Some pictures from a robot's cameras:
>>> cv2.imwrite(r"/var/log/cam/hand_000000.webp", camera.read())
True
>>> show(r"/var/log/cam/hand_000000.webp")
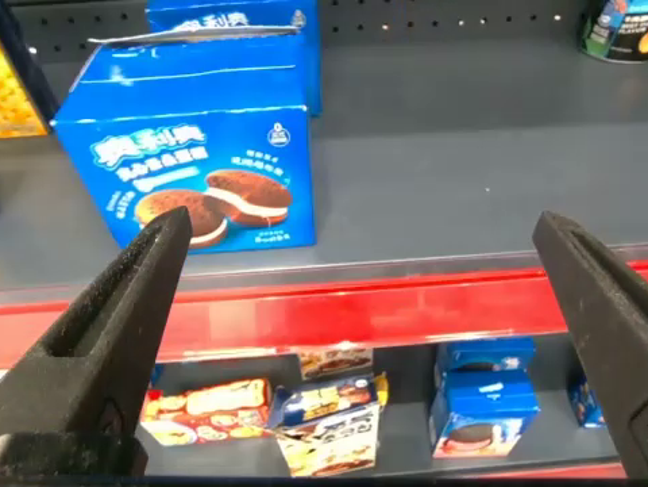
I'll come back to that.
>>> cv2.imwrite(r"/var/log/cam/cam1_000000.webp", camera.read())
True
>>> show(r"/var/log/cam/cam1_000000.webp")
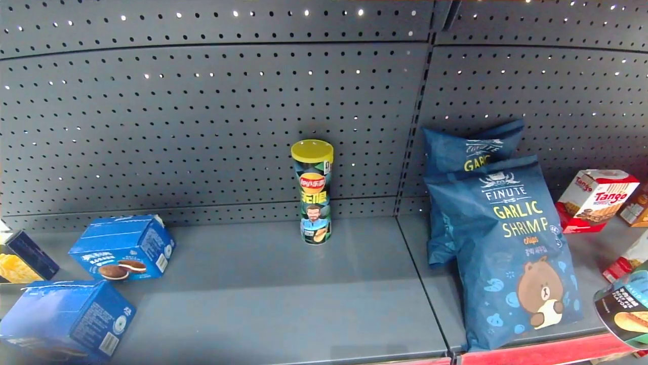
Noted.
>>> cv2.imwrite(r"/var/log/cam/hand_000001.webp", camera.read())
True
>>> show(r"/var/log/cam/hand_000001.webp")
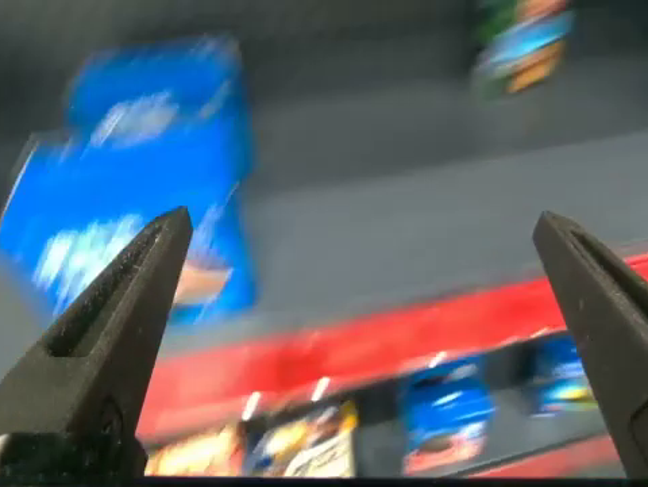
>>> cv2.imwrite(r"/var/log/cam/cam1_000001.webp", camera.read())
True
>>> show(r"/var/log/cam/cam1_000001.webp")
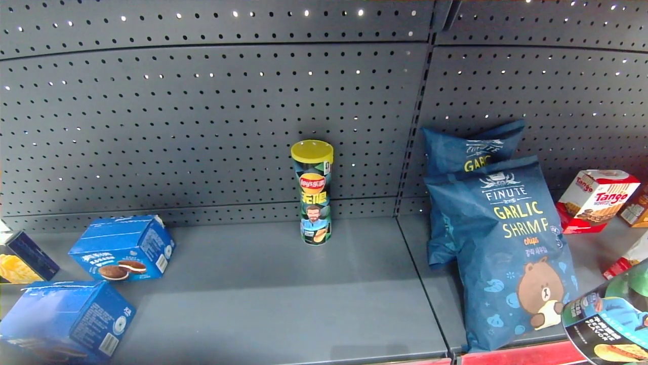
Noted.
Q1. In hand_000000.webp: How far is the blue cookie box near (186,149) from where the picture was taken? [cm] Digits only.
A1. 18.9

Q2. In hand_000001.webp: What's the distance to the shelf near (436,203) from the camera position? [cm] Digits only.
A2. 32.5

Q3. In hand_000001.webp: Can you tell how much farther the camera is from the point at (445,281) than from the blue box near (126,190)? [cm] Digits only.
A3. 6.2

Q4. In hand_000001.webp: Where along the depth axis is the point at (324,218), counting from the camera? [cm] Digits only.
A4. 31.6

